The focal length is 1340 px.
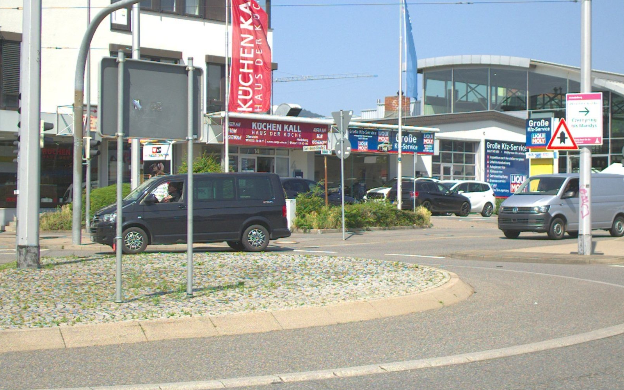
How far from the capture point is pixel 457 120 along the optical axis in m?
66.9

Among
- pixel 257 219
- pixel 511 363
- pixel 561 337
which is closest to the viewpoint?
pixel 511 363

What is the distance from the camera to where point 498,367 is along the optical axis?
11.2 metres

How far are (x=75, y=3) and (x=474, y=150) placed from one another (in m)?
25.3

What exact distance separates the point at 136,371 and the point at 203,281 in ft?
23.9

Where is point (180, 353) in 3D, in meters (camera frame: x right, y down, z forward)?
(-1.14, 1.36, 11.58)

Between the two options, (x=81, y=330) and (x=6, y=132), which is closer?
(x=81, y=330)

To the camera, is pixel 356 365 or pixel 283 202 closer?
pixel 356 365

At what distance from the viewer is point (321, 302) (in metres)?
14.5

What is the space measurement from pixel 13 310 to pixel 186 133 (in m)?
2.79

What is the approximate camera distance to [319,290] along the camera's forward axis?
16292 mm

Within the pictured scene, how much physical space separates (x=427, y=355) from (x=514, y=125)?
59.9m

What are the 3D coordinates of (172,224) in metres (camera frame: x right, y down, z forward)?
(-3.36, 0.71, 32.19)

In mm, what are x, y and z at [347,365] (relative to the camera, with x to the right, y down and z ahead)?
(289, 1371, 10863)

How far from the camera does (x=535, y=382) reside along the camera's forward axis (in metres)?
10.2

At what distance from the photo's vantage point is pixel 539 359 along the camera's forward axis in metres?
11.7

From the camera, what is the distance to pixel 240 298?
15.2 metres

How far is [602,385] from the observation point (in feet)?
33.2

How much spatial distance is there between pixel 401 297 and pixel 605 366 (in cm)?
412

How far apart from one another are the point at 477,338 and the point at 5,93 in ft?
152

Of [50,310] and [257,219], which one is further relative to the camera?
[257,219]

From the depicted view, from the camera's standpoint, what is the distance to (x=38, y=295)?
16.2m

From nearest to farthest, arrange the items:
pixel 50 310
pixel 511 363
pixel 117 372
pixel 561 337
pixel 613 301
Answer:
pixel 117 372 < pixel 511 363 < pixel 561 337 < pixel 50 310 < pixel 613 301
